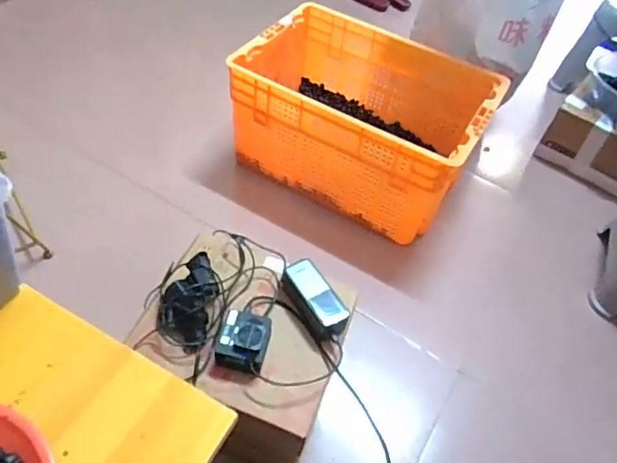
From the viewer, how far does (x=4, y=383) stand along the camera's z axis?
47.3 cm

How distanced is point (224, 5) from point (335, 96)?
41.27 inches

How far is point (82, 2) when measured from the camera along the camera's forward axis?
6.275 feet

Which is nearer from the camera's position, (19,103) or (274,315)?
(274,315)

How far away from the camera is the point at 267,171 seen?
133.3 centimetres

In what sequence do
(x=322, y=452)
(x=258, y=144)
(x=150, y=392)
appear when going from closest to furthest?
(x=150, y=392) < (x=322, y=452) < (x=258, y=144)

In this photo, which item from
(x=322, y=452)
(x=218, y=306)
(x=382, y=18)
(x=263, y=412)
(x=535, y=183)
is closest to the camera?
(x=263, y=412)

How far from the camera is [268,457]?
80.7cm

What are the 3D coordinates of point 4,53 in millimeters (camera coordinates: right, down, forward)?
(-1077, -629, 1797)

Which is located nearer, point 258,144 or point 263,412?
point 263,412

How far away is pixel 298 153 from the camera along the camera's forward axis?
4.076ft

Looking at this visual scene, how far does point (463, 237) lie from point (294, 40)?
68.9cm

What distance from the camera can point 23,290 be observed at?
531mm

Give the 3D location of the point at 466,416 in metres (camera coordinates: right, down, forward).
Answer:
(0.308, 0.361, 1.012)

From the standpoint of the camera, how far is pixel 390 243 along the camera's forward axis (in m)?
1.313

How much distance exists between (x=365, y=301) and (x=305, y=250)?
0.192 metres

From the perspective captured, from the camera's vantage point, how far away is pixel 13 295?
1.730 feet

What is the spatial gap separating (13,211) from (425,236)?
0.972 m

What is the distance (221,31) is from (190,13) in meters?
0.168

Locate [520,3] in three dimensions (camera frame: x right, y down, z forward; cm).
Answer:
(50.8, -54.6, 122.8)

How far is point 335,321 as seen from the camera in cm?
81.8

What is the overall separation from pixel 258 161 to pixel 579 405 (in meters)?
0.968

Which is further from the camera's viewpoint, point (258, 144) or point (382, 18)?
point (382, 18)
